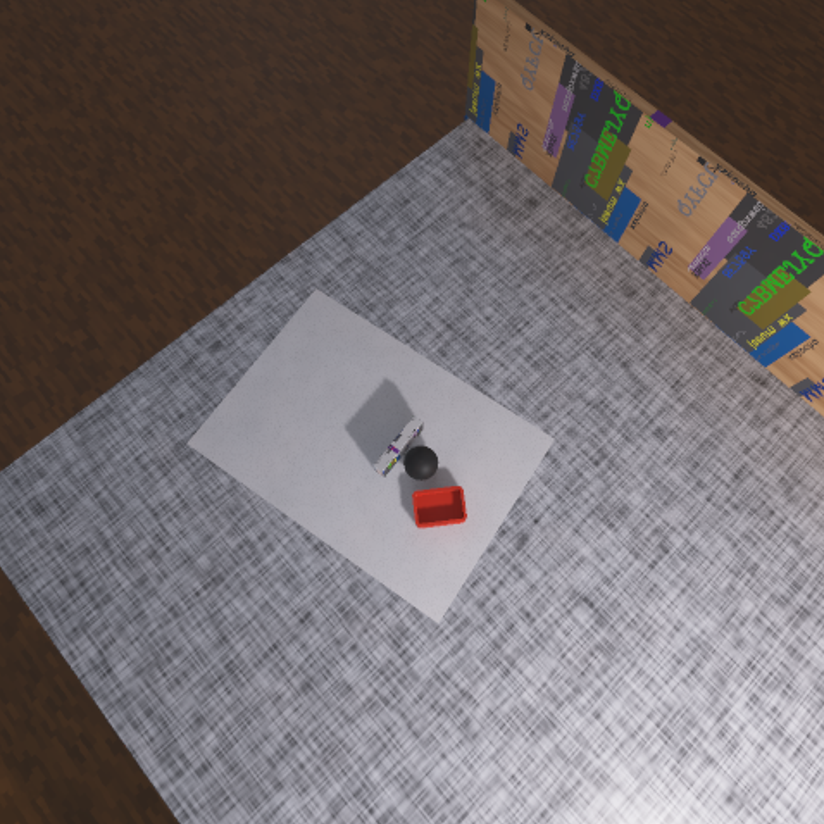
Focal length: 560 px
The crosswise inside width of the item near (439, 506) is 48 millimeters.
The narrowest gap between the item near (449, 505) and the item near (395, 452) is 56 millimeters.
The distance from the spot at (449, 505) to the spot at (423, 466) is 85 millimeters.
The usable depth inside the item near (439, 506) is 19 millimeters.
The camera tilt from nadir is 18°.
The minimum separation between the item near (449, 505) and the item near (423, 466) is 15 millimeters.
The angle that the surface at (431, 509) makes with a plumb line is 90°.
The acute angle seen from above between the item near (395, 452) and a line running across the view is 52°.
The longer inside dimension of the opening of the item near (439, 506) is 73 millimeters.
